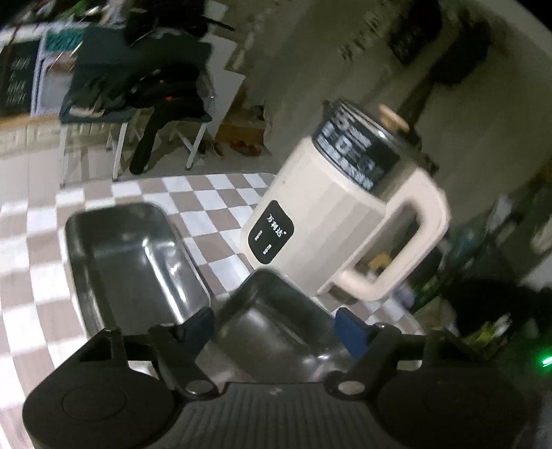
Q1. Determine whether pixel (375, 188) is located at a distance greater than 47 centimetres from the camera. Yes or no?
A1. no

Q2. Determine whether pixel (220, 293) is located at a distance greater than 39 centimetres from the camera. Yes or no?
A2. no

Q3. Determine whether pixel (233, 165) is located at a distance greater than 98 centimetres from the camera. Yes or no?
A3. yes

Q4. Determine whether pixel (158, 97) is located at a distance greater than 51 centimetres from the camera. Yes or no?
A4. yes

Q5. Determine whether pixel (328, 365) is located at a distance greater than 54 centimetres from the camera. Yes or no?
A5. no

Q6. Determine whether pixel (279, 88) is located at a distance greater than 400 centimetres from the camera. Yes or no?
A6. no

